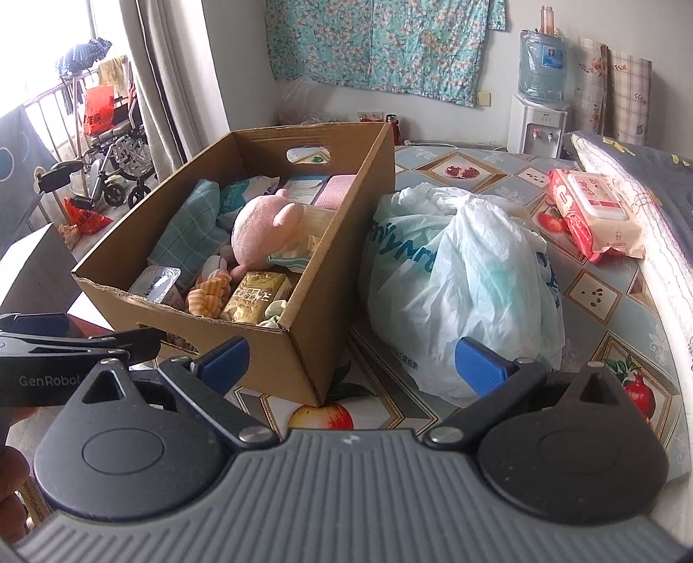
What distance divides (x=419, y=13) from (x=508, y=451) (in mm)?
1942

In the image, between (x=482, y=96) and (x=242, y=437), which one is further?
(x=482, y=96)

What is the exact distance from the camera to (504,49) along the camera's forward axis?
53.58 inches

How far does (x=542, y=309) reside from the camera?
9.52 inches

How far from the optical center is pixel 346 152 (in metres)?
0.499

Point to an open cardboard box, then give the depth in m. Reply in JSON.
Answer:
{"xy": [341, 242], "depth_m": 0.271}

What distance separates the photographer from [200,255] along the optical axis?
1.283 ft

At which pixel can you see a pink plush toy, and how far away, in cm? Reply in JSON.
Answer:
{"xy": [259, 234], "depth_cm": 34.9}

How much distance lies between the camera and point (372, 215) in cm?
36.1

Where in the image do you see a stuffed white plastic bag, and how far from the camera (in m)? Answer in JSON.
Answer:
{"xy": [468, 277], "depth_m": 0.237}

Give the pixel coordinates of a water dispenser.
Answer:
(537, 113)

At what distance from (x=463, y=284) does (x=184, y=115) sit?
1684mm

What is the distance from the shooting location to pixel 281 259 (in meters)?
0.359

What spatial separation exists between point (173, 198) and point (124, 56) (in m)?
2.626

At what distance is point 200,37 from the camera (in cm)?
113.6

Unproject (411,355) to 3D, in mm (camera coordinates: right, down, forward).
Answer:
(47, 70, 241)

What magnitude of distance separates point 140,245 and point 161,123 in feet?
4.657

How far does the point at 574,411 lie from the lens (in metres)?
0.054

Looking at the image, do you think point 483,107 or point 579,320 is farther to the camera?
point 483,107

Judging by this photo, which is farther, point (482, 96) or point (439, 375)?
point (482, 96)

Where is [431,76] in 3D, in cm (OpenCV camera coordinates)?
(45.7, -106.9, 159.1)
